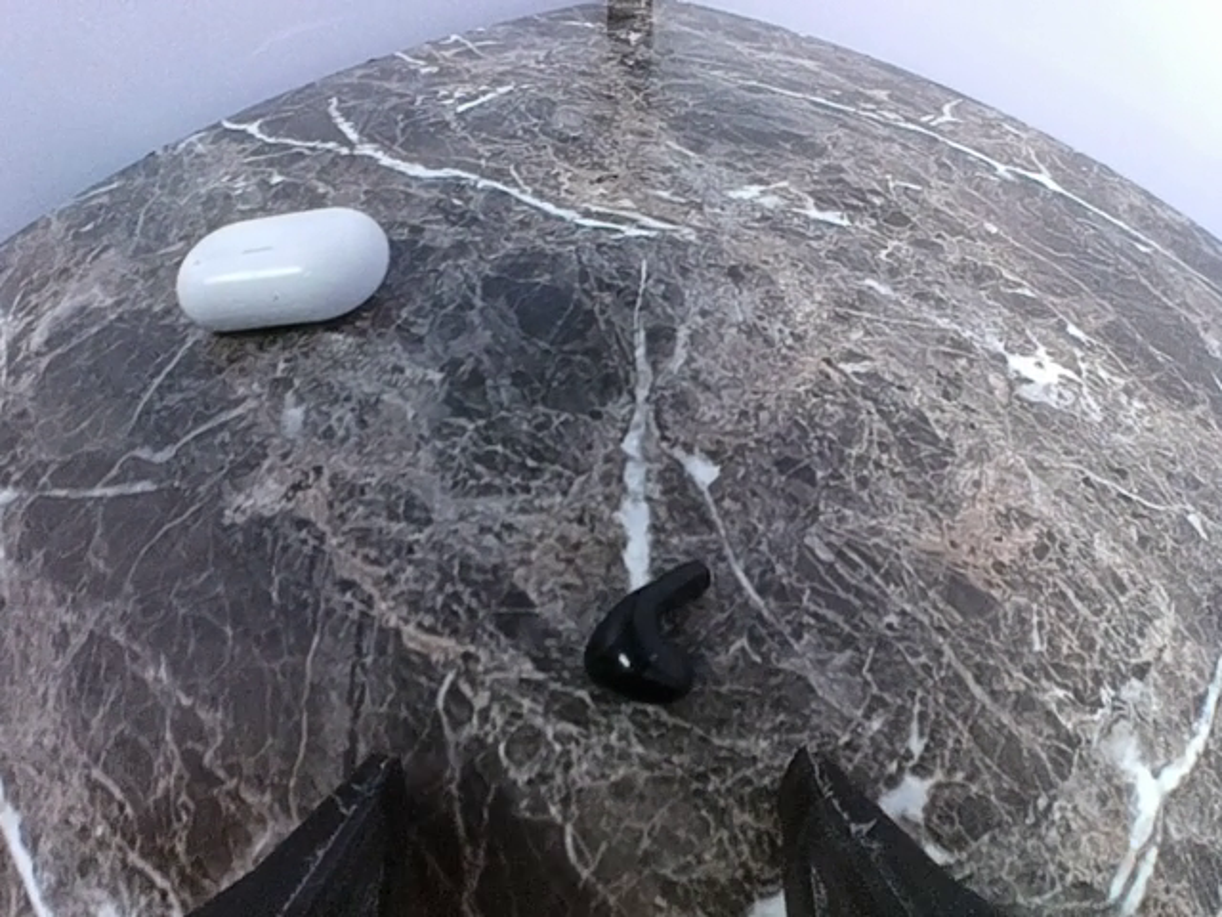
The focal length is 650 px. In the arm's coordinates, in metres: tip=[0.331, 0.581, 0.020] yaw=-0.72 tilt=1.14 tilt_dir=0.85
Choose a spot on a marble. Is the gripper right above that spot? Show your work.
Marble: at (745, 300)
Going straight down, the gripper lands at: (595, 797)
Error right in the picture ≈ 0.042 m
Error up in the picture ≈ 0.126 m
Picture right, in the arm's axes = (cos(yaw), sin(yaw)) = (cos(-0.72), sin(-0.72)) = (0.752, -0.659)
Picture up, in the arm's axes = (-sin(yaw), cos(yaw)) = (0.659, 0.752)
Move = error right * picture right + error up * picture up = 0.042 * (0.752, -0.659) + 0.126 * (0.659, 0.752) = (0.115, 0.067) m
Goal = tip + move = (0.331, 0.581) + (0.115, 0.067) = (0.446, 0.648) m
Length of the move = sqrt(0.115^2 + 0.067^2) = 0.133 m
Lined up (within 0.02 m)? 0.133 >= 0.02, so no
